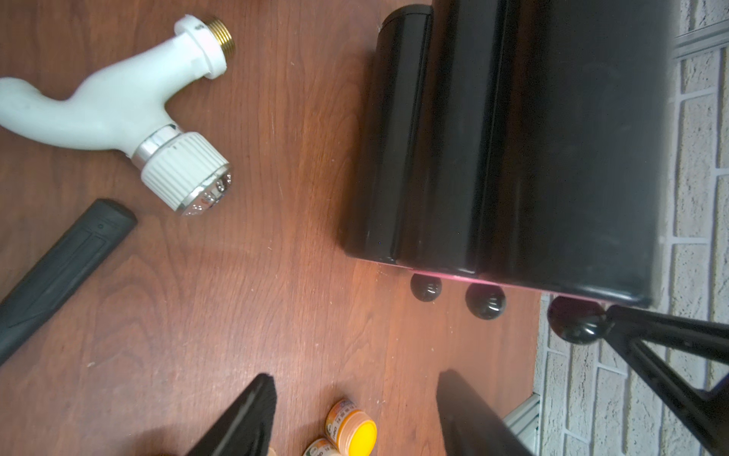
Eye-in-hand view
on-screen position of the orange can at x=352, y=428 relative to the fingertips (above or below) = Below
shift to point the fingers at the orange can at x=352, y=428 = Left 0.6 cm, down 14.0 cm
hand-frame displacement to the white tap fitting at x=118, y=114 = Left 11.0 cm, up 8.1 cm, forward 6.4 cm
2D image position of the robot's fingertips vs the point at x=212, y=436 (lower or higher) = Higher
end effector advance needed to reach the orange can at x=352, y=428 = 5.7 cm
